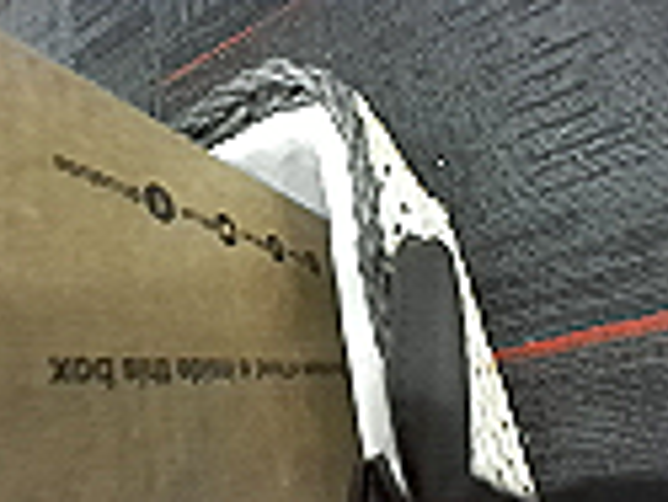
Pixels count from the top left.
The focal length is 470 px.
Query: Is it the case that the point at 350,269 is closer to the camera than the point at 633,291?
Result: yes
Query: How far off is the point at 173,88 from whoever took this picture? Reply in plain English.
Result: I'd estimate 18.1in.
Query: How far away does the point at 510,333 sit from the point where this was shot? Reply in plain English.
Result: Maybe 10.9in.
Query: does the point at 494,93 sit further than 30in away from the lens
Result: no
